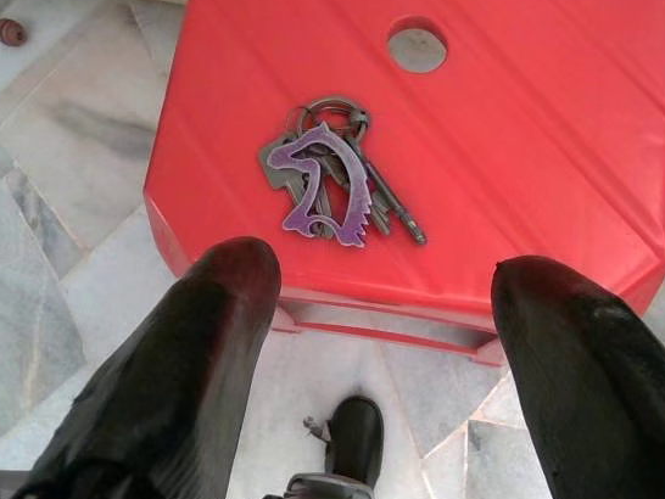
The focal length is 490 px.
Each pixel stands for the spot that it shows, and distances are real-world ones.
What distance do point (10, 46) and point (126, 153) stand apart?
298 mm

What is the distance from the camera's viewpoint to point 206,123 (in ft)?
0.830

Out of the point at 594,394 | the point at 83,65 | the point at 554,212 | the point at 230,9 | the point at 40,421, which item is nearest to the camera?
the point at 594,394

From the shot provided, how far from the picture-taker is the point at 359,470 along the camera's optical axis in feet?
1.882

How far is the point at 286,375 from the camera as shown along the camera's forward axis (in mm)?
647

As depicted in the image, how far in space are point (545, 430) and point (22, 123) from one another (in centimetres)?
90.8

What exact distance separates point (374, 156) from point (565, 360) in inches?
7.07

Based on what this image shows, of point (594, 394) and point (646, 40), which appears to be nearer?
point (594, 394)

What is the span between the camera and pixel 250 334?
8.1 centimetres

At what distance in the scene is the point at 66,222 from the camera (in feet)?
2.418

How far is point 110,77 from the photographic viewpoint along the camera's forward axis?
0.773 metres

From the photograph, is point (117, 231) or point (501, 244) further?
point (117, 231)

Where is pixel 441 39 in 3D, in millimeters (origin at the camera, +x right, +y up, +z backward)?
(55, 107, -245)

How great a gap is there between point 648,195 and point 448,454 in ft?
1.559

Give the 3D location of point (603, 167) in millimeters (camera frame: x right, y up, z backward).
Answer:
(127, 39, -225)

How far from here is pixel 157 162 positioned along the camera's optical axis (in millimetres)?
256

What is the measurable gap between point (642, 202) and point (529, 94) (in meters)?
0.073

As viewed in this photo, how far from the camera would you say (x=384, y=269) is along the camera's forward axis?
0.229 metres

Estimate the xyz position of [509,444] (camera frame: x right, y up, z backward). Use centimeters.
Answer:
(21.6, -24.0, -59.8)

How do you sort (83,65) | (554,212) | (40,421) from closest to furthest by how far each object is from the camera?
(554,212)
(40,421)
(83,65)

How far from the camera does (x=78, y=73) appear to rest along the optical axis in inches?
30.81

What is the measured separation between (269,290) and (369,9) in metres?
0.206

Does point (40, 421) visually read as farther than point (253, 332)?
Yes
